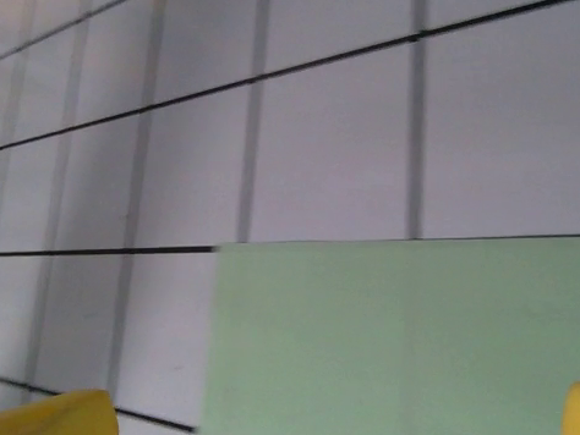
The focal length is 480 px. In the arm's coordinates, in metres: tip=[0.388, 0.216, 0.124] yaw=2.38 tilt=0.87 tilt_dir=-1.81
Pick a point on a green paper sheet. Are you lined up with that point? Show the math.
Green paper sheet: at (389, 379)
Spot straight below the gripper: (486, 385)
Offset right in the picture ~ -0.041 m
Offset up in the picture ~ 0.002 m
Picture right, in the arm's axes = (cos(yaw), sin(yaw)) = (cos(2.38), sin(2.38)) = (-0.724, 0.690)
Picture up, in the arm's axes = (-sin(yaw), cos(yaw)) = (-0.690, -0.724)
Move = offset right * picture right + offset up * picture up = -0.041 * (-0.724, 0.690) + 0.002 * (-0.690, -0.724) = (0.028, -0.030) m
Target = tip + move = (0.388, 0.216) + (0.028, -0.030) = (0.416, 0.186) m
Distance to move = sqrt(0.028**2 + (-0.030)**2) = 0.041 m
Lined up (within 0.02 m)? 0.041 >= 0.02, so no
